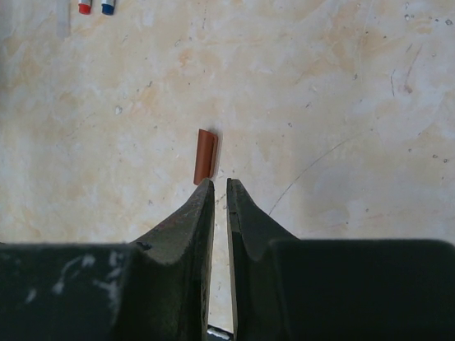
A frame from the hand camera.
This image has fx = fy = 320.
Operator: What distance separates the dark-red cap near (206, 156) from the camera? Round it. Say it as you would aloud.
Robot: Twenty-four centimetres.
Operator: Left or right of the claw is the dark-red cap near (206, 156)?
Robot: Left.
